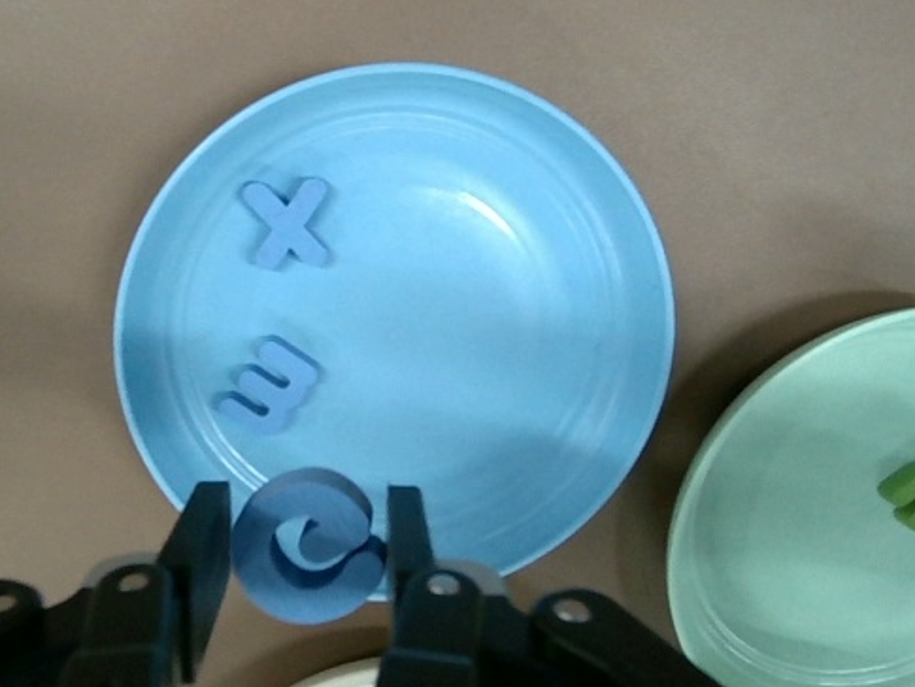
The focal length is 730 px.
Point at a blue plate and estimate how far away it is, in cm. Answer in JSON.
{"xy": [483, 318], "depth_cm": 27.8}
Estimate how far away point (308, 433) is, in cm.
28.5
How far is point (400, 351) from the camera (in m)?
0.280
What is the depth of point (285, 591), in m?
0.151
